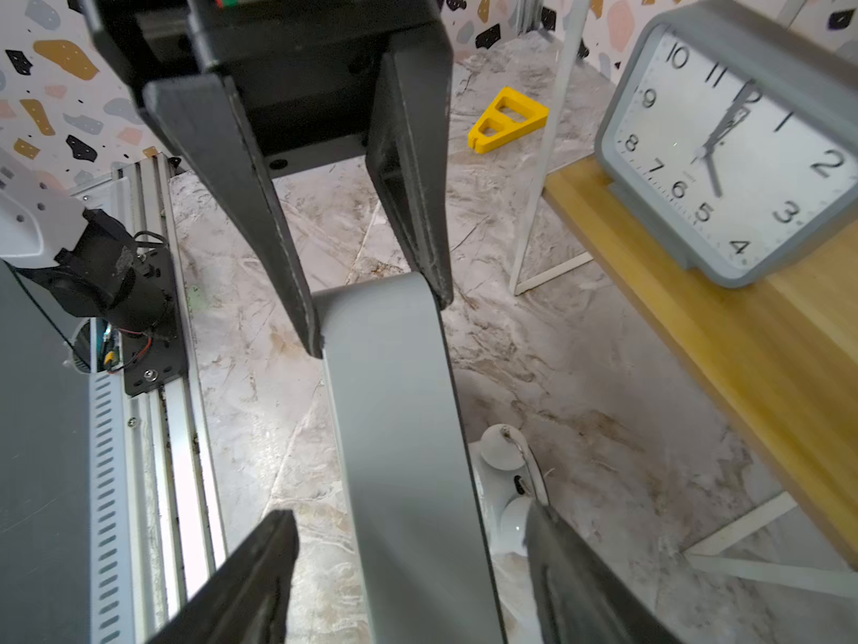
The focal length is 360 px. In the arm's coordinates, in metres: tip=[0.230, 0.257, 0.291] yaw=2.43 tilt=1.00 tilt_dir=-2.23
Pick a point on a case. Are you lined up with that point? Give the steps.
Case: pixel (394, 424)
Going straight down, the gripper lands at: (419, 529)
Offset right in the picture ~ -0.008 m
Offset up in the picture ~ 0.028 m
Picture right, in the arm's axes = (cos(yaw), sin(yaw)) = (cos(2.43), sin(2.43)) = (-0.757, 0.653)
Picture up, in the arm's axes = (-sin(yaw), cos(yaw)) = (-0.653, -0.757)
Move = offset right * picture right + offset up * picture up = -0.008 * (-0.757, 0.653) + 0.028 * (-0.653, -0.757) = (-0.012, -0.026) m
New position = tip + move = (0.230, 0.257) + (-0.012, -0.026) = (0.218, 0.231) m
Distance to move = sqrt((-0.012)**2 + (-0.026)**2) = 0.029 m
Lined up (within 0.02 m)? 0.029 >= 0.02, so no
